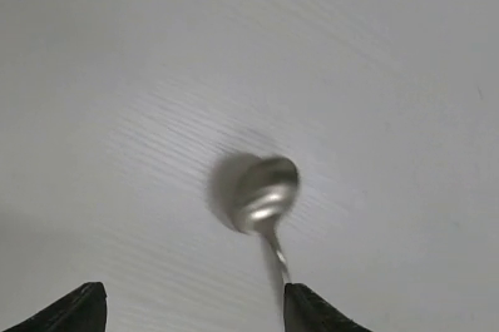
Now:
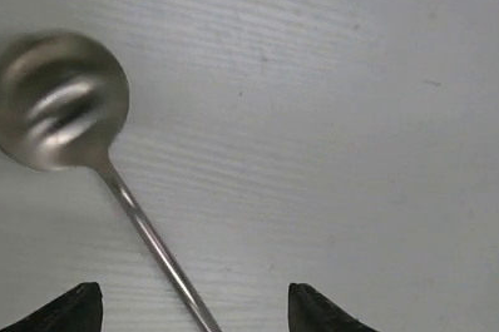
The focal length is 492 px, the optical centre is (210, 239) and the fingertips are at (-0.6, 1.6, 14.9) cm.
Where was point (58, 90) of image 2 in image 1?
[272, 187]
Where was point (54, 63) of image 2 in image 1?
[276, 172]
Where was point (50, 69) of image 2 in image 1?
[273, 175]
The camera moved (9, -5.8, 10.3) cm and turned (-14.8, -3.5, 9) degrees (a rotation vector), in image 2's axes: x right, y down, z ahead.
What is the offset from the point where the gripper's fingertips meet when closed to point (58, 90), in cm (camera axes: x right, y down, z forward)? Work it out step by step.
Same point in image 1: (272, 187)
Lens distortion: small
Without the rotation = (272, 187) rotated by (14.8, 3.5, -9) degrees = (288, 39)
Shift in x = 288 - 58 = 230 px
Pixels from centre = 288 - 210 = 78 px
Depth = (focal length · move right - pixels from centre · move ahead) / shift = (492 · 9 - 78 · 10.3) / 230 = (4428 - 803.4) / 230 = 3624.6 / 230 = 15.8 cm
Right of the camera = (x - centre x) · depth / focal length = (58 - 210) · 15.8 / 492 = -4.9 cm
Down from the camera = (y - centre y) · depth / focal length = (90 - 239) · 15.8 / 492 = -4.8 cm
From the fingertips = (right, down, depth) - fingertips = (-4.9, -4.8, 15.8) - (-0.6, 1.6, 14.9) = (-4.3, -6.4, 0.9) cm
Between the fingers? no
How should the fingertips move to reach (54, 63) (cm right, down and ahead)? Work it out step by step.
Same point in image 1: (276, 172)
Lens distortion: small
Without the rotation = (276, 172) rotated by (14.8, 3.5, -9) degrees = (290, 21)
Shift in x = 290 - 54 = 236 px
Pixels from centre = 290 - 210 = 80 px
Depth = (focal length · move right - pixels from centre · move ahead) / shift = (492 · 9 - 80 · 10.3) / 236 = (4428 - 824) / 236 = 3604 / 236 = 15.3 cm
Right of the camera = (x - centre x) · depth / focal length = (54 - 210) · 15.3 / 492 = -4.9 cm
Down from the camera = (y - centre y) · depth / focal length = (63 - 239) · 15.3 / 492 = -5.5 cm
From the fingertips = (right, down, depth) - fingertips = (-4.9, -5.5, 15.3) - (-0.6, 1.6, 14.9) = (-4.3, -7.1, 0.4) cm
Between the fingers? no
